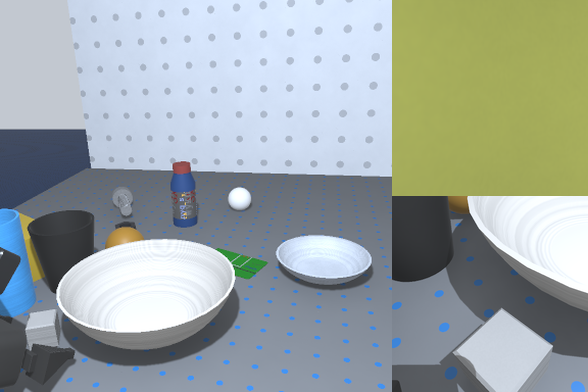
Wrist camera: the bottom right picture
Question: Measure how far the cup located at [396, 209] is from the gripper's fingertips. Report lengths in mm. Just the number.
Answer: 102

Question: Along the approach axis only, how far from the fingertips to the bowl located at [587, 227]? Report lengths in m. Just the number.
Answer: 0.12

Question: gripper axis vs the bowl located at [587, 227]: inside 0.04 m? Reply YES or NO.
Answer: NO

